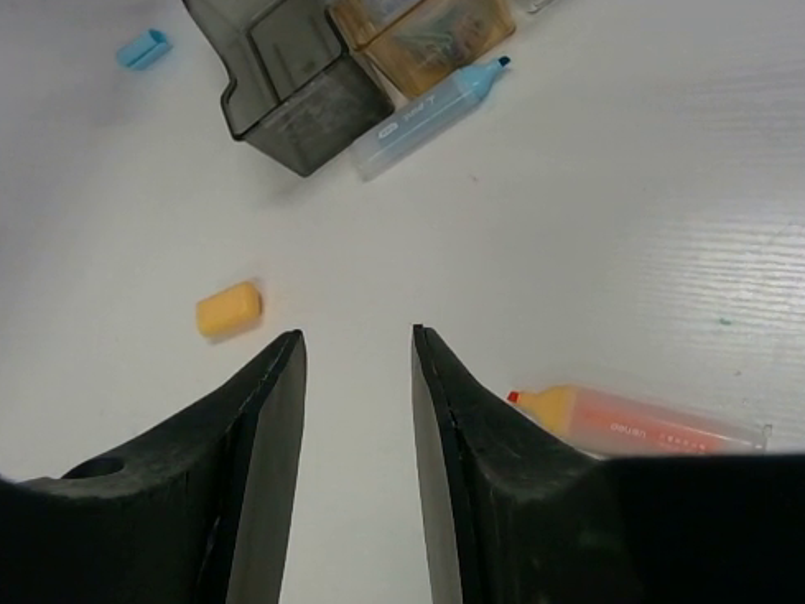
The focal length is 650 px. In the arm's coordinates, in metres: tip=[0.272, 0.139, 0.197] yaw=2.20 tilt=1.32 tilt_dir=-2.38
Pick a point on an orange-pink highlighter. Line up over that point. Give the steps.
Orange-pink highlighter: pixel (604, 423)
Where the gripper would land: (557, 440)
Error right in the picture ≈ 0.023 m
Error up in the picture ≈ 0.003 m
Picture right, in the arm's axes = (cos(yaw), sin(yaw)) = (cos(2.20), sin(2.20)) = (-0.589, 0.808)
Picture up, in the arm's axes = (-sin(yaw), cos(yaw)) = (-0.808, -0.589)
Move = error right · picture right + error up · picture up = 0.023 · (-0.589, 0.808) + 0.003 · (-0.808, -0.589) = (-0.016, 0.017) m
New position = tip + move = (0.272, 0.139) + (-0.016, 0.017) = (0.256, 0.156) m
Distance to move = √((-0.016)² + 0.017²) = 0.023 m
Lined up already (within 0.02 m)? 0.023 ≥ 0.02, so no
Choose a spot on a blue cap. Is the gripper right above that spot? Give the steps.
Blue cap: pixel (137, 56)
Where the gripper would land: (557, 440)
Error right in the picture ≈ -0.281 m
Error up in the picture ≈ 0.310 m
Picture right, in the arm's axes = (cos(yaw), sin(yaw)) = (cos(2.20), sin(2.20)) = (-0.589, 0.808)
Picture up, in the arm's axes = (-sin(yaw), cos(yaw)) = (-0.808, -0.589)
Move = error right · picture right + error up · picture up = -0.281 · (-0.589, 0.808) + 0.310 · (-0.808, -0.589) = (-0.085, -0.410) m
New position = tip + move = (0.272, 0.139) + (-0.085, -0.410) = (0.187, -0.271) m
Distance to move = √((-0.085)² + (-0.410)²) = 0.419 m
Lined up (within 0.02 m)? 0.419 ≥ 0.02, so no
